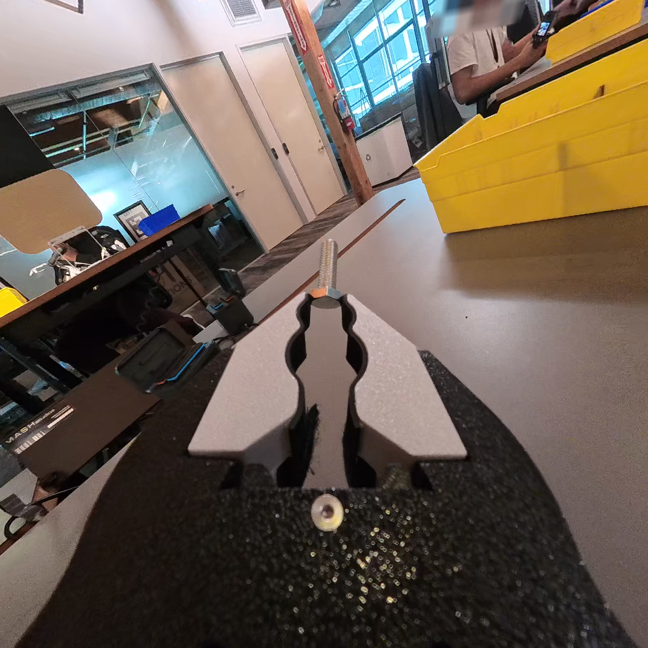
Is point (374, 169) further back in the scene than point (212, 173)? Return a boolean.
true

Please report the distance between the lens and point (364, 272). In m, please.
roughly 0.41 m

Point (542, 135) — depth (m)?
roughly 0.25 m

